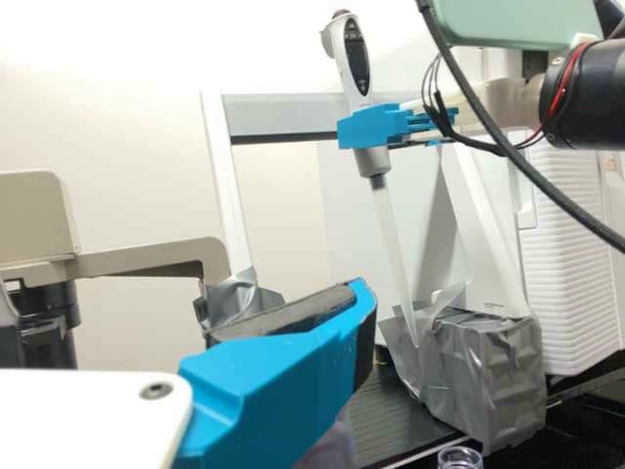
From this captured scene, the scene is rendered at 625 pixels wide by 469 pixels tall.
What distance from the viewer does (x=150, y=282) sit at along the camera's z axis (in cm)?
101.3

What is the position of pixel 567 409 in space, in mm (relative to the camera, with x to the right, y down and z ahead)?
(431, 296, 729)

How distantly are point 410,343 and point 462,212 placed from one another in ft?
0.61

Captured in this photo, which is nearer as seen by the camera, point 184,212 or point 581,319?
point 581,319

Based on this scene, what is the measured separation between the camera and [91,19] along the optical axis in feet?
3.05

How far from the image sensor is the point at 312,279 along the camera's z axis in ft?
3.51

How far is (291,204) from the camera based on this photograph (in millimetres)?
1067

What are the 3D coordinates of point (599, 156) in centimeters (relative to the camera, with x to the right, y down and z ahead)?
(34.9, -9.6, 52.6)

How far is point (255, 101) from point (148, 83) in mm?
630

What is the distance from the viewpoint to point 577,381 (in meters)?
0.55

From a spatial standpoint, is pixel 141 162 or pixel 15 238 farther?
pixel 141 162

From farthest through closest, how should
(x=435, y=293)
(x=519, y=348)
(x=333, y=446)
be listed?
(x=435, y=293) → (x=519, y=348) → (x=333, y=446)

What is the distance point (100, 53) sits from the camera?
92.9 centimetres

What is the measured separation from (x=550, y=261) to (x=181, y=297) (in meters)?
0.82

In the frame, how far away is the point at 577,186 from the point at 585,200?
0.02 meters

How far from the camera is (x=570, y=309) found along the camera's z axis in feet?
1.51

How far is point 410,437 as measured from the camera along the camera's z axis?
45.6cm
